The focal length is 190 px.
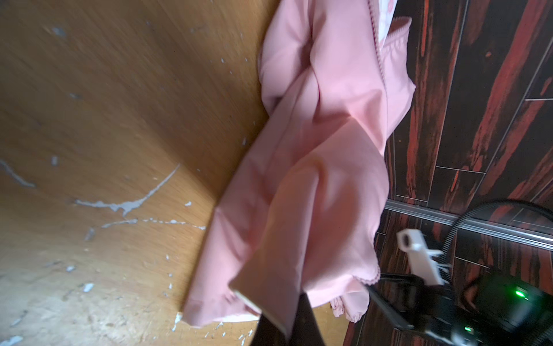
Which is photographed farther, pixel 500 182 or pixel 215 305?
pixel 500 182

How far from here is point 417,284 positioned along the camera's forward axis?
26.6cm

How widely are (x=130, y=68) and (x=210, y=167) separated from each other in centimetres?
7.6

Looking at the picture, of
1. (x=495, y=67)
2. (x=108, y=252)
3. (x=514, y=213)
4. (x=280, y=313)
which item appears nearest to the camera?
(x=280, y=313)

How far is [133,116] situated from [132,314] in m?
0.122

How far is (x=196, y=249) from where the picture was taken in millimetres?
163

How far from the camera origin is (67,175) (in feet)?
0.323

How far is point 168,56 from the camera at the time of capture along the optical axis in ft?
0.412

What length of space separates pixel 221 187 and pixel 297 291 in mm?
120

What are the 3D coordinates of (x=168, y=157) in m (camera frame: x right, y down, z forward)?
(-0.081, -0.012, 0.134)

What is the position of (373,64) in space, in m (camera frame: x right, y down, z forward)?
(0.078, -0.092, 0.172)

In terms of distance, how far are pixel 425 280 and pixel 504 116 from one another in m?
0.388

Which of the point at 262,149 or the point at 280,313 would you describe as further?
the point at 262,149

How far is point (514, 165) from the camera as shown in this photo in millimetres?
475

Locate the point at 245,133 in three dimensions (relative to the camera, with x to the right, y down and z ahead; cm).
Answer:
(-3.8, -3.8, 18.6)

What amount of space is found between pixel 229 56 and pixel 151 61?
0.198ft

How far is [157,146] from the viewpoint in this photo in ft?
0.422

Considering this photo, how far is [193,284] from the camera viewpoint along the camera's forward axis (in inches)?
6.47

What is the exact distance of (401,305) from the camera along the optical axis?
0.264 metres

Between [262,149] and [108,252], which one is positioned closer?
[108,252]

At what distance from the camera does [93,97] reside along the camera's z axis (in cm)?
10.2

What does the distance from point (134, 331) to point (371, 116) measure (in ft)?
0.811

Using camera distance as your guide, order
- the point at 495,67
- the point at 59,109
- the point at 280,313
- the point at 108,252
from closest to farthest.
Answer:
the point at 280,313, the point at 59,109, the point at 108,252, the point at 495,67
